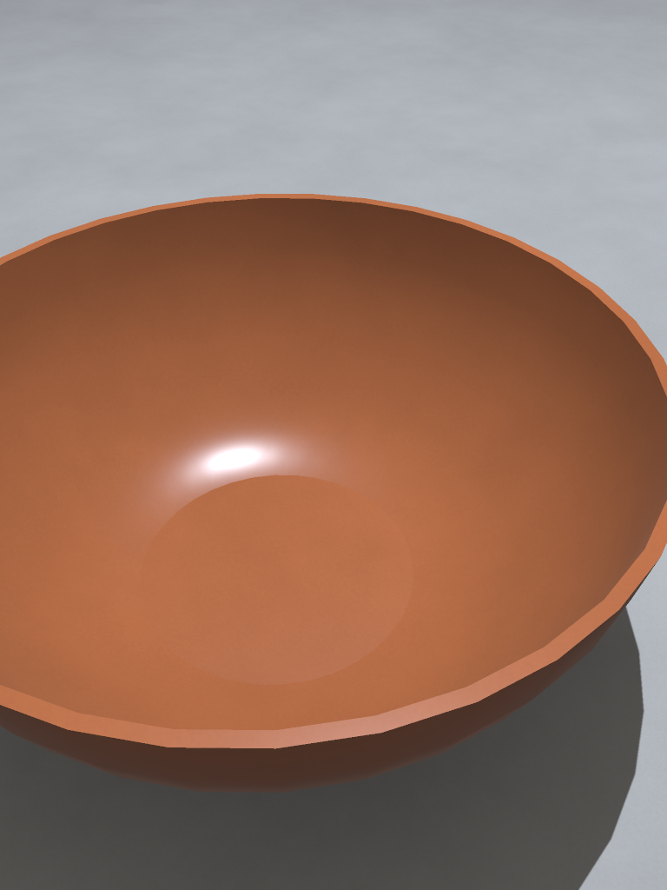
The point at [432, 400] — depth? A rough figure will do. 27cm
The bowl at pixel [308, 486] — depth? A rough figure will do. 27cm
The point at [241, 283] — depth? A rough figure will do. 28cm
The point at [235, 210] — depth? A rough figure will do. 27cm
The point at [428, 692] — depth? A rough figure will do. 20cm
